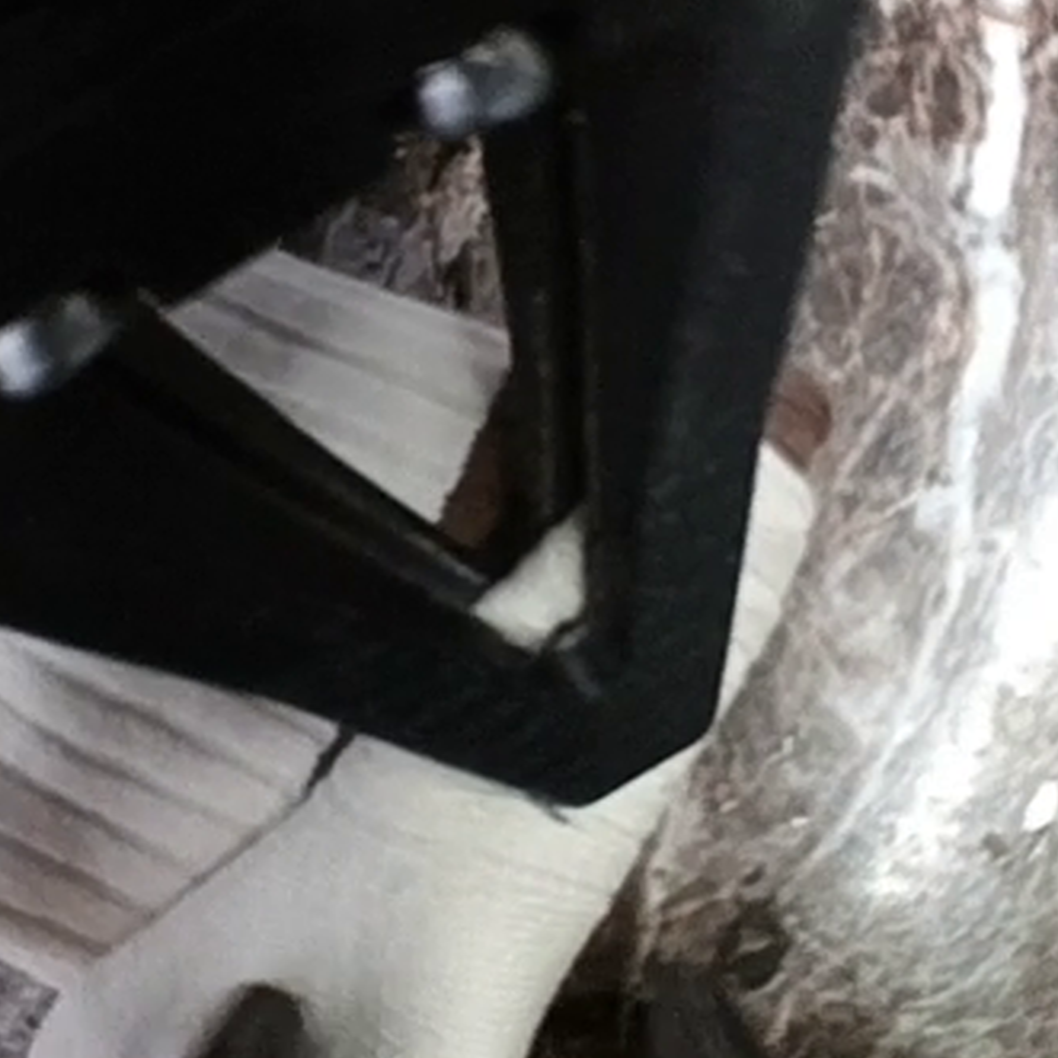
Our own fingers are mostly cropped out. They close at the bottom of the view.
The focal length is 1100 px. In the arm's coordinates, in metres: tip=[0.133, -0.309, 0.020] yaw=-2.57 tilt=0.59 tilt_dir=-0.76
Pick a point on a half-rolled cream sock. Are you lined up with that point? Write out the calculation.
Half-rolled cream sock: at (413, 902)
Going straight down, the gripper lands at: (479, 1018)
Gap right in the picture: about -0.005 m
Gap up in the picture: about 0.013 m
Picture right, in the arm's axes = (cos(yaw), sin(yaw)) = (cos(-2.57), sin(-2.57)) = (-0.841, -0.541)
Picture up, in the arm's axes = (-sin(yaw), cos(yaw)) = (0.541, -0.841)
Move = gap right * picture right + gap up * picture up = -0.005 * (-0.841, -0.541) + 0.013 * (0.541, -0.841) = (0.011, -0.008) m
Goal = tip + move = (0.133, -0.309) + (0.011, -0.008) = (0.144, -0.317) m
Length of the move = sqrt(0.011^2 + (-0.008)^2) = 0.014 m
Lined up (within 0.02 m)? 0.014 < 0.02, so yes
